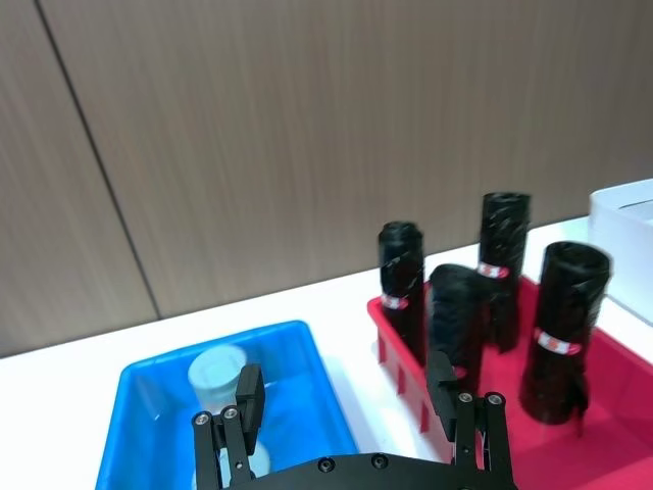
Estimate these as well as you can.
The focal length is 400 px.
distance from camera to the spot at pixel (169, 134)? 454 mm.
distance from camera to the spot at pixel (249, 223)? 524 mm.
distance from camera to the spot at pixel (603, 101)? 598 mm.
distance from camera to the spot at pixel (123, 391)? 336 mm.
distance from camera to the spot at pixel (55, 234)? 460 mm.
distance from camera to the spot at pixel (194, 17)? 415 mm.
